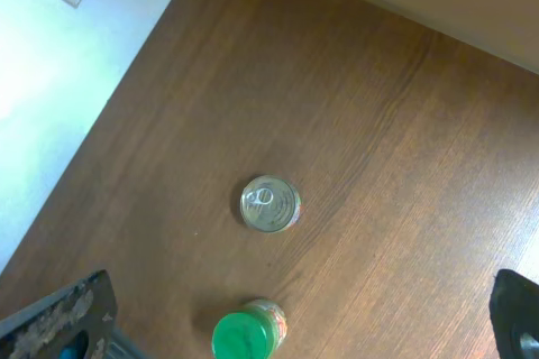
Between the green-lidded jar at 249,331 and the can at 270,203, the one more in the foreground is the green-lidded jar.
The width across the can at 270,203 works out to 7.9 centimeters.
The distance separating the can at 270,203 and the green-lidded jar at 249,331 is roughly 15.2 centimeters.
